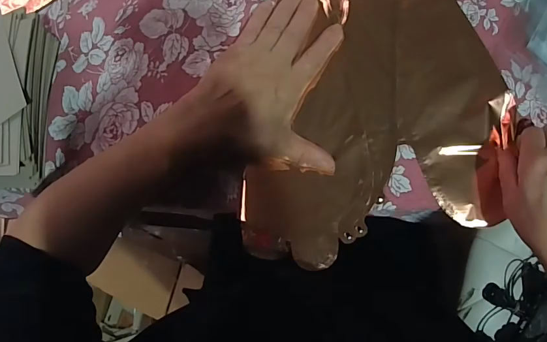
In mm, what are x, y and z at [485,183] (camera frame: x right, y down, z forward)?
(204, 19, 353)

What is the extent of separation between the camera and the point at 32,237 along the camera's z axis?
0.925 feet

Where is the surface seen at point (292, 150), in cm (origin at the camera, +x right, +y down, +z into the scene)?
(1.7, -1.8, 34.7)

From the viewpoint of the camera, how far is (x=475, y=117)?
35.2cm

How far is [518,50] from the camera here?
35.1 cm

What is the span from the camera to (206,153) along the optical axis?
13.52 inches

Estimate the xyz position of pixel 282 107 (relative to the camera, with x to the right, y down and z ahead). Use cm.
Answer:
(0.8, -5.5, 34.9)

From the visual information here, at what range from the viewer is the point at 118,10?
0.395 m

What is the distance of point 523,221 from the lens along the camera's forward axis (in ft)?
0.943

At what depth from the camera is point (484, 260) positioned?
0.656 m

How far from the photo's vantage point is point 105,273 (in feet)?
2.821

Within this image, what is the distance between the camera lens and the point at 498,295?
2.087 ft
